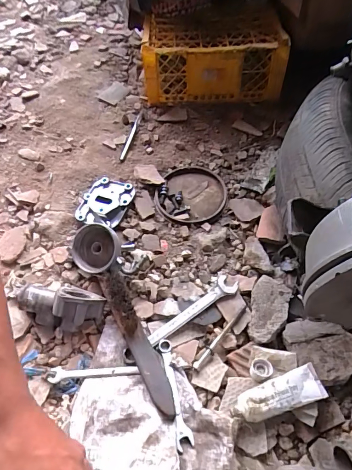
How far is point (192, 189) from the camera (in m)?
0.713
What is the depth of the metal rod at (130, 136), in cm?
80.4
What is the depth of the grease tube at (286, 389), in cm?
49.1
